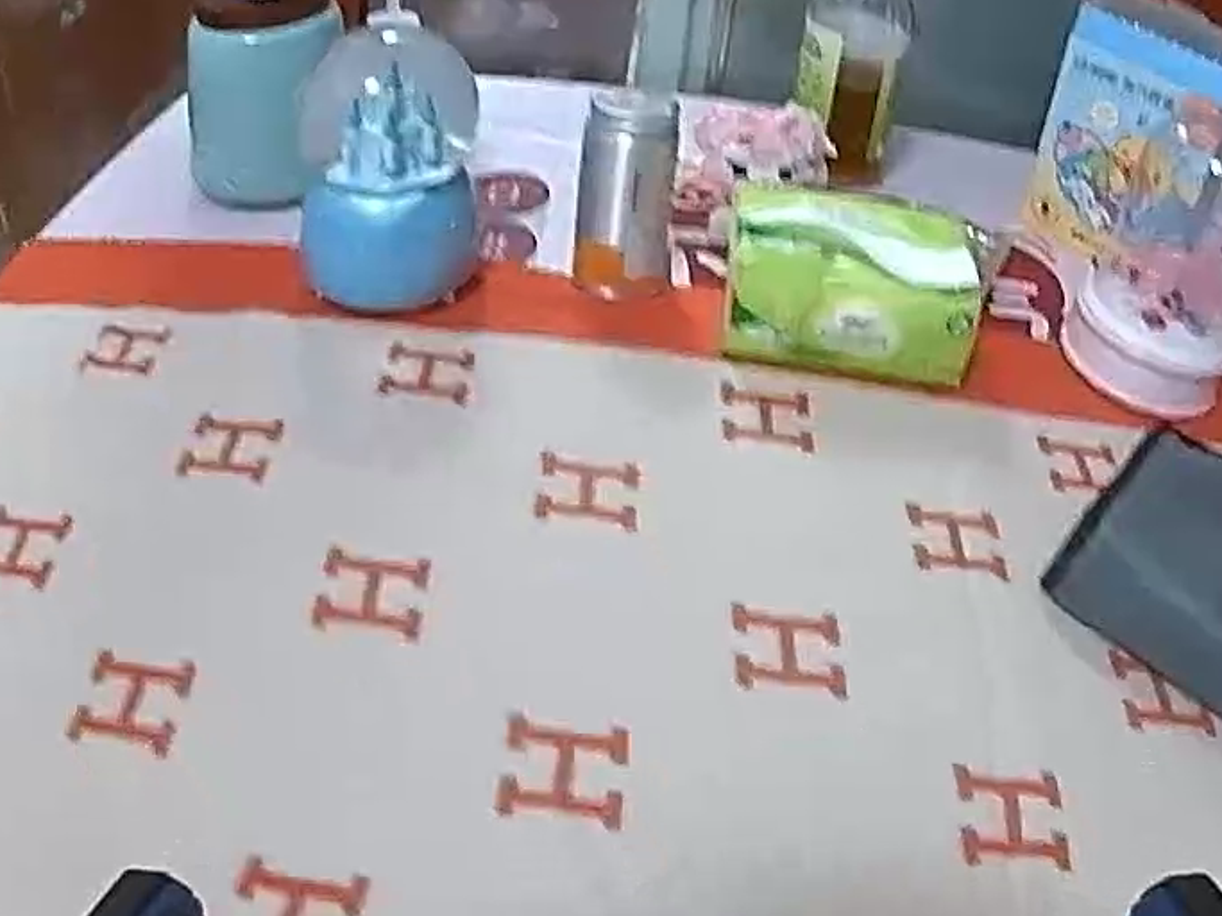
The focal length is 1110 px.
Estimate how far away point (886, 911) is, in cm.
37.6
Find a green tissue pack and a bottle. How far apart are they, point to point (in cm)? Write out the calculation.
Green tissue pack: at (863, 283), depth ≈ 54.5 cm
Bottle: at (863, 16), depth ≈ 65.5 cm
Gap across the image ≈ 22.2 cm
Depth gap = 65.5 − 54.5 = 11.0 cm
Straight-line distance = √(gap across the image² + depth gap²) = √(22.2² + 11.0²) = 24.8 cm
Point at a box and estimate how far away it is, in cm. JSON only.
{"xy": [1153, 81], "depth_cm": 61.5}
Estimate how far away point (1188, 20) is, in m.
0.595
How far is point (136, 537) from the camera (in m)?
0.456
